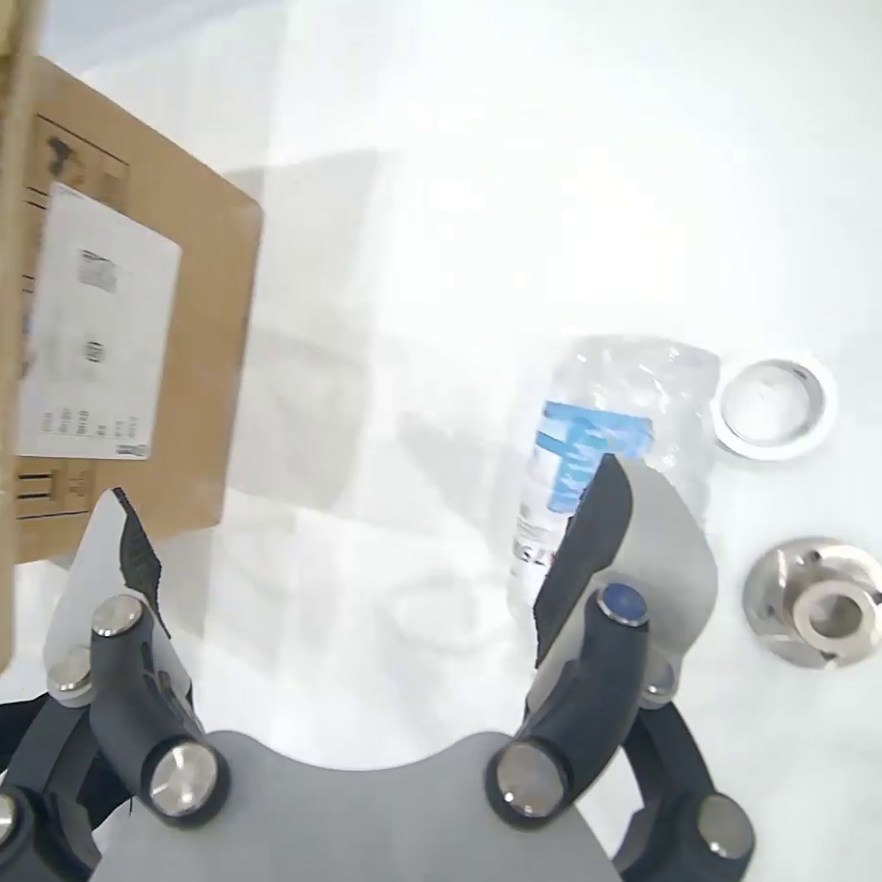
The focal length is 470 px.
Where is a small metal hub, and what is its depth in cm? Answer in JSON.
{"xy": [818, 599], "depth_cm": 18.5}
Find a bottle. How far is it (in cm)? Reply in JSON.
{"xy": [629, 397], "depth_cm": 17.8}
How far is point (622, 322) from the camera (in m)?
0.230
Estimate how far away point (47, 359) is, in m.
0.217
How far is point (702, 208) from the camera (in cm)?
21.3
